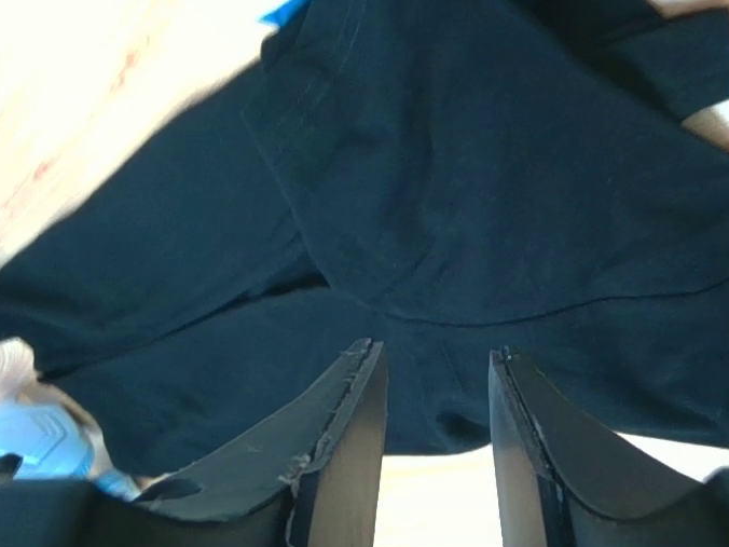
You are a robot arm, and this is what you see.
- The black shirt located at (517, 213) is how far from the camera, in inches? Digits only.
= 11.6
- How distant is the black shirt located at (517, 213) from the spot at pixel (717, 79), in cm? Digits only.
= 9.5
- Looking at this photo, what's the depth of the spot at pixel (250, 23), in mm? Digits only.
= 331
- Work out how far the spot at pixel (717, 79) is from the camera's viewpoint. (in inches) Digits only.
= 9.1
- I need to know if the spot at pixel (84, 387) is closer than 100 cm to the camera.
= yes
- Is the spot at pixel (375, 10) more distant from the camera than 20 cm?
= yes
